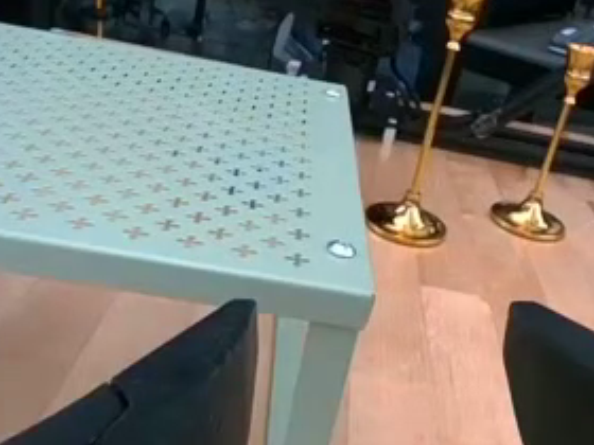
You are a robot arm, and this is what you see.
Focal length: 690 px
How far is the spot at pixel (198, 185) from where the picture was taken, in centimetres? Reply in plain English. Measured from the camera, the spot at pixel (198, 185) is 24.3 cm away.
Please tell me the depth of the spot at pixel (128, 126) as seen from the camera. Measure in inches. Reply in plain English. Relative to the camera, the spot at pixel (128, 126) sits at a depth of 11.1 in.
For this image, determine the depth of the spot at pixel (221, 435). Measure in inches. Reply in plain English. Along the camera's viewing axis, the spot at pixel (221, 435) is 3.3 in out.
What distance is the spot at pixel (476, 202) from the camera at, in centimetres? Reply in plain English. From the lens, the spot at pixel (476, 202) is about 64.5 cm away.
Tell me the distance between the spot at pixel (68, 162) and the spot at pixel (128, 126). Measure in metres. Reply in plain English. Straight-line distance, the spot at pixel (68, 162) to the spot at pixel (128, 126): 0.046 m.
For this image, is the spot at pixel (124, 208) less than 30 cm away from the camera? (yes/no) yes
